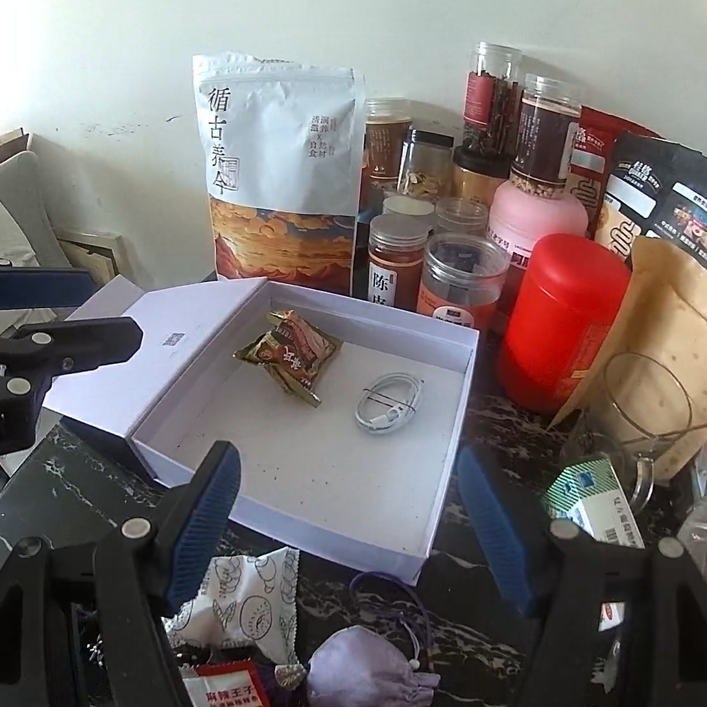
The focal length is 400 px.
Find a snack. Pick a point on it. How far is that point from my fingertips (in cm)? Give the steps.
Where the fingertips would meet: pixel (350, 451), depth ~ 12.9 cm
Snack: pixel (292, 357), depth ~ 33.9 cm
Ahead = object depth - fingertip depth = 33.9 - 12.9 = 21.0 cm
Right of the fingertips ~ -4.8 cm
Down from the fingertips ~ -2.3 cm
Straight-line distance = sqrt(ahead**2 + right**2 + down**2) = sqrt(21.0**2 + (-4.8)**2 + (-2.3)**2) = 21.7 cm
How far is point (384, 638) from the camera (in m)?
0.192
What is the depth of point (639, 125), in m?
0.319
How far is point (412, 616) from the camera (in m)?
0.224
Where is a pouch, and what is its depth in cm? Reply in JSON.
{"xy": [367, 669], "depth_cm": 16.6}
